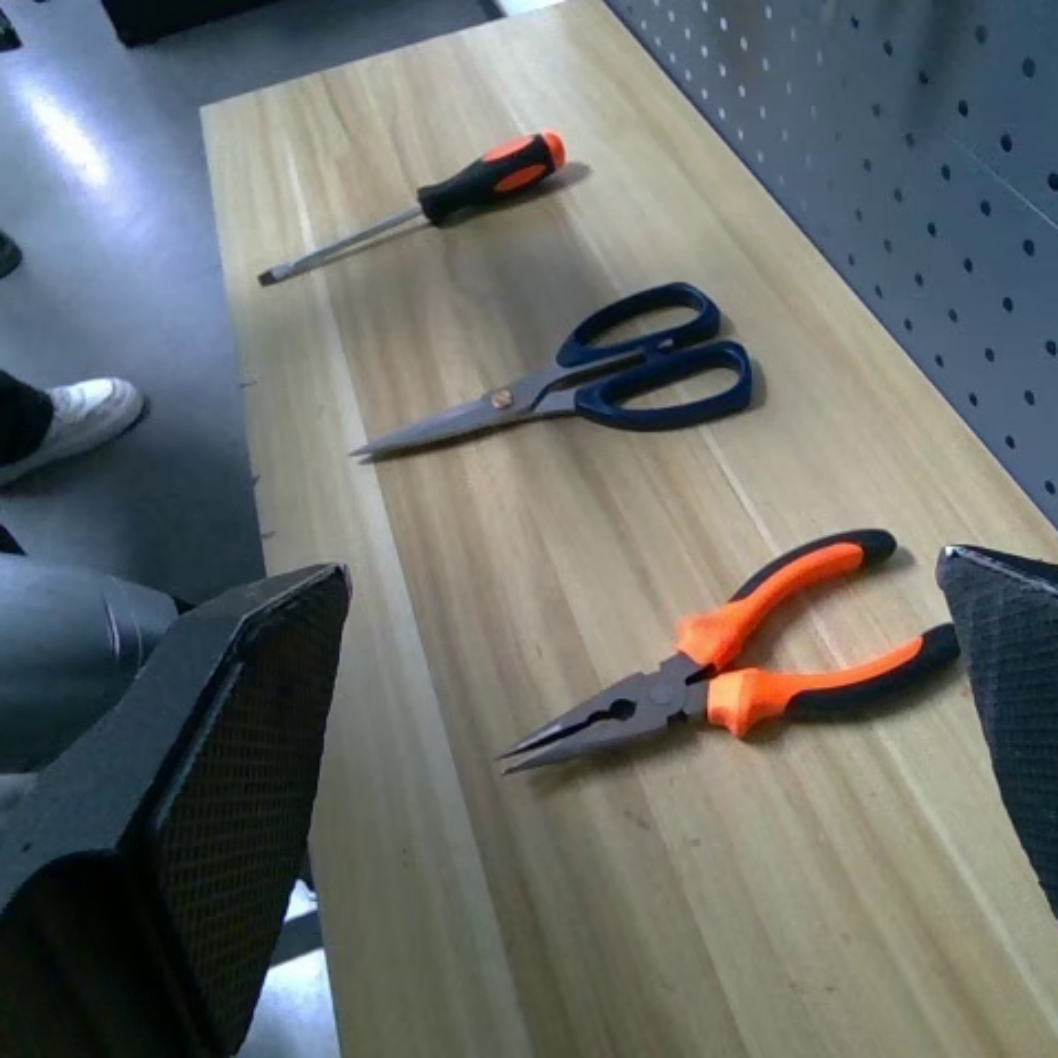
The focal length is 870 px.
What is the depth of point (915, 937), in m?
0.246
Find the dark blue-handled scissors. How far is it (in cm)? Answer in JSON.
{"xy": [591, 375], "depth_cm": 39.4}
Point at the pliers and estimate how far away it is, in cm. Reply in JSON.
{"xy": [691, 688], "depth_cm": 29.2}
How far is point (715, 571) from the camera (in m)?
0.325
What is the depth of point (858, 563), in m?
0.315
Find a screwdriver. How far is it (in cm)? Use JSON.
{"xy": [527, 159], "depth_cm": 47.4}
